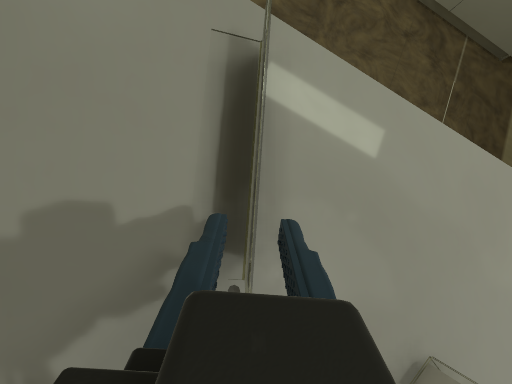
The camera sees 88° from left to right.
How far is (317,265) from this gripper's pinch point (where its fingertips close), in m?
0.058

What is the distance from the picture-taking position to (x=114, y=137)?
19.5cm

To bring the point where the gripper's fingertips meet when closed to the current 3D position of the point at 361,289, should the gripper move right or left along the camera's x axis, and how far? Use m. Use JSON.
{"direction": "right", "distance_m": 0.092}

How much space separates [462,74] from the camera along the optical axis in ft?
5.851

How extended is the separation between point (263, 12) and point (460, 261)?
300 millimetres

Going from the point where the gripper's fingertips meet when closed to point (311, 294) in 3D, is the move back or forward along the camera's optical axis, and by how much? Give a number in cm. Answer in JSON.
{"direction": "back", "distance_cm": 6.9}

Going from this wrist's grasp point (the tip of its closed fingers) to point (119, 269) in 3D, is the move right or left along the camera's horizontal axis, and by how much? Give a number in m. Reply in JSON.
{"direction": "left", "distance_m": 0.092}

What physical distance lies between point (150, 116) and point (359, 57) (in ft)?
5.604

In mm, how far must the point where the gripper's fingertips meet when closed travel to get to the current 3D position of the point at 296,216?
66

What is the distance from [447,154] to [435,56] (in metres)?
1.954

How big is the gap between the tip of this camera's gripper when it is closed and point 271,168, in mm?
72

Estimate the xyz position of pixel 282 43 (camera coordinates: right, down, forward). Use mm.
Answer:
(24, -135, 244)

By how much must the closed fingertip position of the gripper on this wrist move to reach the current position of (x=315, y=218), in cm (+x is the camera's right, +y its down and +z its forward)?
(5.2, 0.0, 5.9)

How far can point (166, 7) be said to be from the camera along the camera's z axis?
0.722ft

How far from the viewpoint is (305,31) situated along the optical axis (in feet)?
4.947

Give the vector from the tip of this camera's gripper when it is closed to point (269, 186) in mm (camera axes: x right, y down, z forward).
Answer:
(13, -27, 53)

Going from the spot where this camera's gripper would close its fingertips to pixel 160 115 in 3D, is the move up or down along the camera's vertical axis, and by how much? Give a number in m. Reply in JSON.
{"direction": "up", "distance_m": 0.082}

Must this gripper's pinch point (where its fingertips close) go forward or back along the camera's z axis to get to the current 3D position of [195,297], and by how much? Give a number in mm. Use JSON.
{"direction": "back", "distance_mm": 121}

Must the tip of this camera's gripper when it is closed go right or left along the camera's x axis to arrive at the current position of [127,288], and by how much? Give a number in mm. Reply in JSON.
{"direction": "left", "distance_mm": 86}

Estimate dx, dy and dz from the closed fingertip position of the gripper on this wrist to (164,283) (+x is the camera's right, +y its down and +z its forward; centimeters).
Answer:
(-6.3, 4.2, 2.2)
